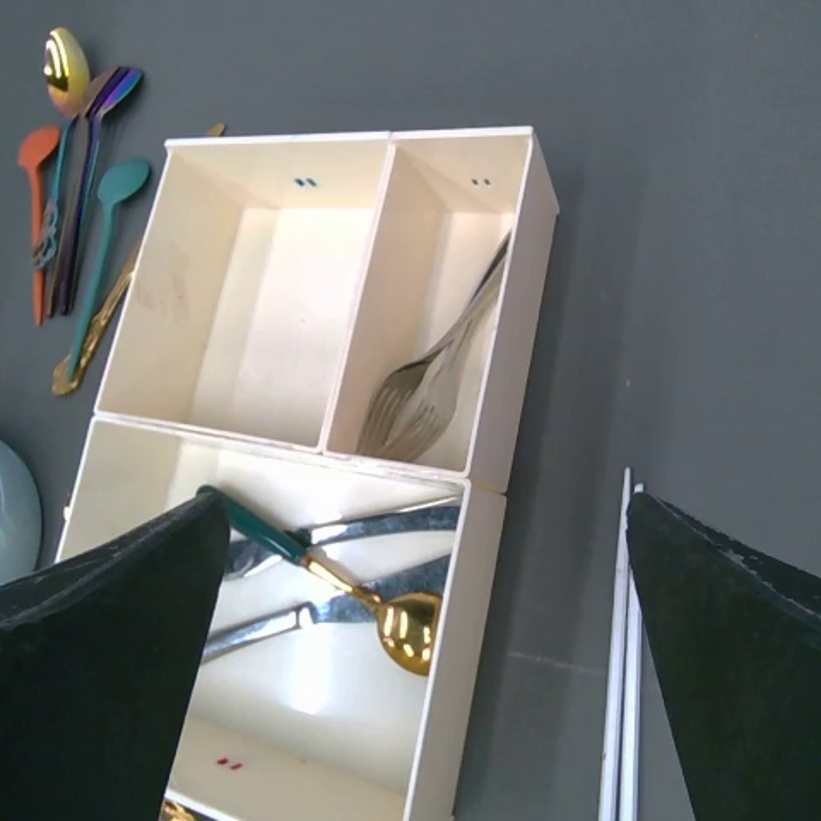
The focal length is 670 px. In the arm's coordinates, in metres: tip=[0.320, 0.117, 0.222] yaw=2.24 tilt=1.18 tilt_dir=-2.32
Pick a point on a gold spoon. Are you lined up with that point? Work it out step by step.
Gold spoon: pixel (406, 620)
Where the gripper would land if it went straight down: (572, 565)
Error right in the picture: about -0.084 m
Error up in the picture: about -0.028 m
Picture right, in the arm's axes = (cos(yaw), sin(yaw)) = (cos(2.24), sin(2.24)) = (-0.620, 0.784)
Picture up, in the arm's axes = (-sin(yaw), cos(yaw)) = (-0.784, -0.620)
Move = error right * picture right + error up * picture up = -0.084 * (-0.620, 0.784) + (-0.028) * (-0.784, -0.620) = (0.074, -0.048) m
Goal = tip + move = (0.320, 0.117) + (0.074, -0.048) = (0.394, 0.069) m
Distance to move = sqrt(0.074^2 + (-0.048)^2) = 0.088 m
Lined up (within 0.02 m)? 0.088 >= 0.02, so no
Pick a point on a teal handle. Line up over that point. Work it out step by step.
Teal handle: pixel (247, 522)
Where the gripper would land if it went straight down: (572, 565)
Error right in the picture: about -0.182 m
Error up in the picture: about 0.026 m
Picture right, in the arm's axes = (cos(yaw), sin(yaw)) = (cos(2.24), sin(2.24)) = (-0.620, 0.784)
Picture up, in the arm's axes = (-sin(yaw), cos(yaw)) = (-0.784, -0.620)
Move = error right * picture right + error up * picture up = -0.182 * (-0.620, 0.784) + 0.026 * (-0.784, -0.620) = (0.092, -0.159) m
Goal = tip + move = (0.320, 0.117) + (0.092, -0.159) = (0.412, -0.042) m
Distance to move = sqrt(0.092^2 + (-0.159)^2) = 0.184 m
Lined up already (within 0.02 m)? 0.184 >= 0.02, so no
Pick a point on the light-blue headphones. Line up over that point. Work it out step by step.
Light-blue headphones: pixel (0, 478)
Where the gripper would land if it went straight down: (572, 565)
Error right in the picture: about -0.370 m
Error up in the picture: about 0.059 m
Picture right, in the arm's axes = (cos(yaw), sin(yaw)) = (cos(2.24), sin(2.24)) = (-0.620, 0.784)
Picture up, in the arm's axes = (-sin(yaw), cos(yaw)) = (-0.784, -0.620)
Move = error right * picture right + error up * picture up = -0.370 * (-0.620, 0.784) + 0.059 * (-0.784, -0.620) = (0.183, -0.327) m
Goal = tip + move = (0.320, 0.117) + (0.183, -0.327) = (0.503, -0.210) m
Distance to move = sqrt(0.183^2 + (-0.327)^2) = 0.375 m
Lined up already (within 0.02 m)? 0.375 >= 0.02, so no
